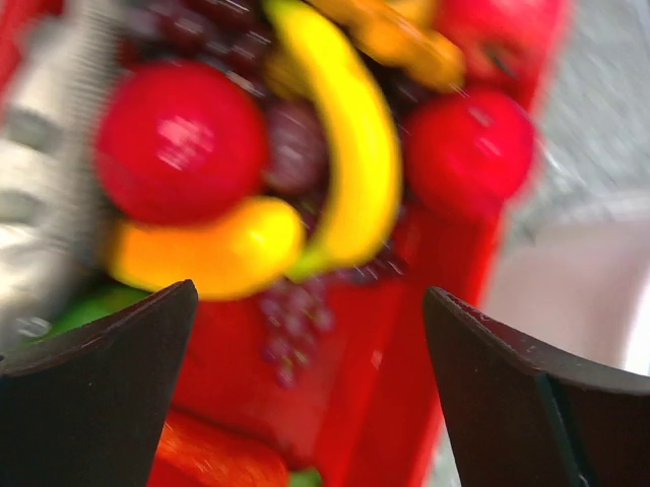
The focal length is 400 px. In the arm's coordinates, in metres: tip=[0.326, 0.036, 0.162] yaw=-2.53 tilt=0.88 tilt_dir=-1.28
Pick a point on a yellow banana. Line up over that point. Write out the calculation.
Yellow banana: pixel (360, 212)
Going straight down, the gripper lands at: (265, 270)
Offset right in the picture ~ 0.049 m
Offset up in the picture ~ 0.032 m
Picture right, in the arm's axes = (cos(yaw), sin(yaw)) = (cos(-2.53), sin(-2.53)) = (-0.819, -0.574)
Picture up, in the arm's axes = (-sin(yaw), cos(yaw)) = (0.574, -0.819)
Move = offset right * picture right + offset up * picture up = 0.049 * (-0.819, -0.574) + 0.032 * (0.574, -0.819) = (-0.022, -0.054) m
Goal = tip + move = (0.326, 0.036) + (-0.022, -0.054) = (0.304, -0.018) m
Length of the move = sqrt((-0.022)**2 + (-0.054)**2) = 0.058 m
Lined up before moving (within 0.02 m)? 0.058 >= 0.02, so no
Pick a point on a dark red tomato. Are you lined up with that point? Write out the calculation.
Dark red tomato: pixel (184, 144)
Going straight down, the gripper lands at: (265, 270)
Offset right in the picture ~ -0.044 m
Offset up in the picture ~ 0.056 m
Picture right, in the arm's axes = (cos(yaw), sin(yaw)) = (cos(-2.53), sin(-2.53)) = (-0.819, -0.574)
Picture up, in the arm's axes = (-sin(yaw), cos(yaw)) = (0.574, -0.819)
Move = offset right * picture right + offset up * picture up = -0.044 * (-0.819, -0.574) + 0.056 * (0.574, -0.819) = (0.068, -0.021) m
Goal = tip + move = (0.326, 0.036) + (0.068, -0.021) = (0.394, 0.015) m
Length of the move = sqrt(0.068**2 + (-0.021)**2) = 0.071 m
Lined up (within 0.02 m)? 0.071 >= 0.02, so no
